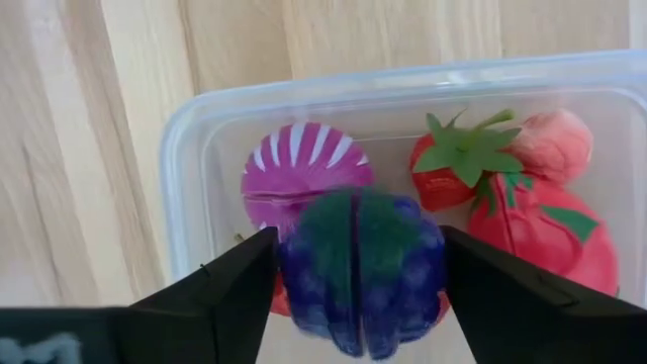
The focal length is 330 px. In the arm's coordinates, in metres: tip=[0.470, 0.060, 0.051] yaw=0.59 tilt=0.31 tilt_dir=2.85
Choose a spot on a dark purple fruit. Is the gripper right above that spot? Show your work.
Dark purple fruit: pixel (361, 272)
Spot straight below the gripper: (356, 239)
Offset right in the picture ≈ 0.004 m
Offset up in the picture ≈ -0.001 m
Picture right, in the arm's axes = (cos(yaw), sin(yaw)) = (cos(0.59), sin(0.59)) = (0.831, 0.556)
Picture up, in the arm's axes = (-sin(yaw), cos(yaw)) = (-0.556, 0.831)
Move = offset right · picture right + offset up · picture up = 0.004 · (0.831, 0.556) + (-0.001) · (-0.556, 0.831) = (0.004, 0.001) m
Goal = tip + move = (0.470, 0.060) + (0.004, 0.001) = (0.474, 0.061) m
Distance to move = √(0.004² + 0.001²) = 0.004 m
Lined up (within 0.02 m)? 0.004 < 0.02, so yes
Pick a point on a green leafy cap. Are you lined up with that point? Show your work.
Green leafy cap: pixel (452, 166)
Spot straight below the gripper: (356, 239)
Offset right in the picture ≈ 0.033 m
Offset up in the picture ≈ 0.024 m
Picture right, in the arm's axes = (cos(yaw), sin(yaw)) = (cos(0.59), sin(0.59)) = (0.831, 0.556)
Picture up, in the arm's axes = (-sin(yaw), cos(yaw)) = (-0.556, 0.831)
Move = offset right · picture right + offset up · picture up = 0.033 · (0.831, 0.556) + 0.024 · (-0.556, 0.831) = (0.014, 0.038) m
Goal = tip + move = (0.470, 0.060) + (0.014, 0.038) = (0.484, 0.098) m
Distance to move = √(0.014² + 0.038²) = 0.040 m
Lined up (within 0.02 m)? 0.040 ≥ 0.02, so no
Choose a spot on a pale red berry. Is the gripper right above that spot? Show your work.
Pale red berry: pixel (551, 142)
Spot straight below the gripper: (356, 239)
Offset right in the picture ≈ 0.066 m
Offset up in the picture ≈ 0.033 m
Picture right, in the arm's axes = (cos(yaw), sin(yaw)) = (cos(0.59), sin(0.59)) = (0.831, 0.556)
Picture up, in the arm's axes = (-sin(yaw), cos(yaw)) = (-0.556, 0.831)
Move = offset right · picture right + offset up · picture up = 0.066 · (0.831, 0.556) + 0.033 · (-0.556, 0.831) = (0.036, 0.064) m
Goal = tip + move = (0.470, 0.060) + (0.036, 0.064) = (0.506, 0.124) m
Distance to move = √(0.036² + 0.064²) = 0.073 m
Lined up (within 0.02 m)? 0.073 ≥ 0.02, so no
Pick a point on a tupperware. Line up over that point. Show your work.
Tupperware: pixel (192, 152)
Spot straight below the gripper: (356, 239)
Offset right in the picture ≈ -0.090 m
Offset up in the picture ≈ 0.028 m
Picture right, in the arm's axes = (cos(yaw), sin(yaw)) = (cos(0.59), sin(0.59)) = (0.831, 0.556)
Picture up, in the arm's axes = (-sin(yaw), cos(yaw)) = (-0.556, 0.831)
Move = offset right · picture right + offset up · picture up = -0.090 · (0.831, 0.556) + 0.028 · (-0.556, 0.831) = (-0.090, -0.027) m
Goal = tip + move = (0.470, 0.060) + (-0.090, -0.027) = (0.380, 0.033) m
Distance to move = √((-0.090)² + (-0.027)²) = 0.094 m
Lined up before the move (within 0.02 m)? 0.094 ≥ 0.02, so no
